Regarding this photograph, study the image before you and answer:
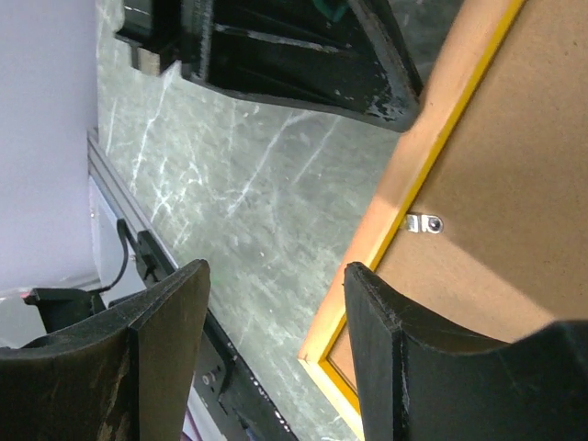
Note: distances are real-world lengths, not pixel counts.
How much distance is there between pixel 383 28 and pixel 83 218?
632 millimetres

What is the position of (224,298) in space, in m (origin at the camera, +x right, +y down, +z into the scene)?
(-0.062, 0.069, 0.356)

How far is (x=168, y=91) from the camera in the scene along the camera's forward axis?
0.347m

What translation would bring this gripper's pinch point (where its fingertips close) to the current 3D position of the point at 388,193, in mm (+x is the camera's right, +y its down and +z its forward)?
(47, -30, 22)

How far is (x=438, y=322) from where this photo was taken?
0.283 ft

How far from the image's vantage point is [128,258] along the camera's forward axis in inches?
18.97

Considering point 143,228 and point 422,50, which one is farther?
point 143,228

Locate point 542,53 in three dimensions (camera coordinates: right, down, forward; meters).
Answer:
(0.079, -0.053, 0.125)

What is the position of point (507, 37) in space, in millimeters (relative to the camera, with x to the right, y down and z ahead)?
(71, -61, 131)

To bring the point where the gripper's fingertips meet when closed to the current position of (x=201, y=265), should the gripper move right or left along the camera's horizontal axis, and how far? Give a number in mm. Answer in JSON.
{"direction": "left", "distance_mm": 25}

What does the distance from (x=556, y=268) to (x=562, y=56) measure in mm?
69

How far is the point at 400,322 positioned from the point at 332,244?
0.149 m

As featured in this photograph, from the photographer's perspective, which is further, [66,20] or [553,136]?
[66,20]

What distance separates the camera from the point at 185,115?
0.334 m

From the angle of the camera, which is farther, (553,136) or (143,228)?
(143,228)

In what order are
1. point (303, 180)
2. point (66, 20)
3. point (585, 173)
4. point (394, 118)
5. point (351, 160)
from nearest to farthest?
point (585, 173), point (394, 118), point (351, 160), point (303, 180), point (66, 20)

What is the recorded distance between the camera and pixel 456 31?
0.134 meters

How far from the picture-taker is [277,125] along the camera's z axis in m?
0.247

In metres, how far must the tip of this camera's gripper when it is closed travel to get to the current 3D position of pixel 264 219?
0.134

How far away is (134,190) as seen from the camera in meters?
0.472

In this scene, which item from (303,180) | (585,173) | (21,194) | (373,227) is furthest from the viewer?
(21,194)

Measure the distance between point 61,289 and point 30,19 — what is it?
0.302 meters

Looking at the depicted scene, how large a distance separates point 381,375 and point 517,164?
93 millimetres

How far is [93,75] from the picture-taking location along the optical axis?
1.658 ft

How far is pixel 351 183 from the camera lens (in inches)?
8.33

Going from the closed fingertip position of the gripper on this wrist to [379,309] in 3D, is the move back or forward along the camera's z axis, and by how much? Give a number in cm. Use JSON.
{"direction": "back", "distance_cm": 5.5}

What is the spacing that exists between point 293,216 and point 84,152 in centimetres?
44.6
